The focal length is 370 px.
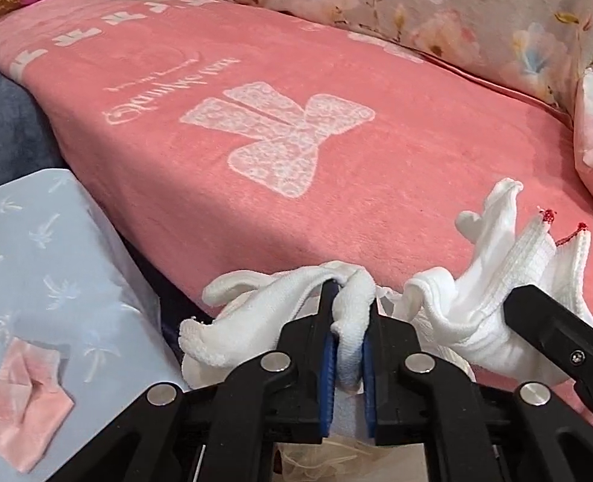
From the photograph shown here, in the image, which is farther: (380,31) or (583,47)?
(380,31)

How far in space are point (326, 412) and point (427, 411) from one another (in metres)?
0.02

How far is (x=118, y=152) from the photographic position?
468 mm

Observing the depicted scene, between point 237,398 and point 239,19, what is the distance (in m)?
0.94

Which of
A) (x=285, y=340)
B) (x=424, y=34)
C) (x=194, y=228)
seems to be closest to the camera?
(x=285, y=340)

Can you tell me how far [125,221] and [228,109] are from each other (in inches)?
9.63

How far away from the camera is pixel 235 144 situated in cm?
45.7

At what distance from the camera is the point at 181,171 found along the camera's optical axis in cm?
42.8

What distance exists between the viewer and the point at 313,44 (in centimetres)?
73.5

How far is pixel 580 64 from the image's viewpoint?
576 millimetres

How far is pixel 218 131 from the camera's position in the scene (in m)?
0.47

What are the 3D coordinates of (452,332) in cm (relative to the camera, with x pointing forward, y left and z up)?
(12.7, -5.7, -3.5)

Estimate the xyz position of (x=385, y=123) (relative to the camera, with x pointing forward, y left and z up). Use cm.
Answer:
(56.1, -14.1, 18.7)

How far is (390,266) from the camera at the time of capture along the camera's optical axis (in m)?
0.38

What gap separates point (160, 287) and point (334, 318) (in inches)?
22.28

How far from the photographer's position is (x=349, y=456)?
1.308 feet

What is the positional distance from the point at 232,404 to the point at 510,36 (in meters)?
0.91

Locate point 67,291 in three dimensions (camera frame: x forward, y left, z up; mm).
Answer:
(334, 241, -59)

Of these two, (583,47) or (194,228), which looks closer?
(194,228)

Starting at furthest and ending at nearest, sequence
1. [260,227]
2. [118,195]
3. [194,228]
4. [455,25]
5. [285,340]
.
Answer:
[455,25] → [118,195] → [194,228] → [260,227] → [285,340]

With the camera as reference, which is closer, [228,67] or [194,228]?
[194,228]

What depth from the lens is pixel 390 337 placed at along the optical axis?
9.0cm

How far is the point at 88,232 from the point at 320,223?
0.27m
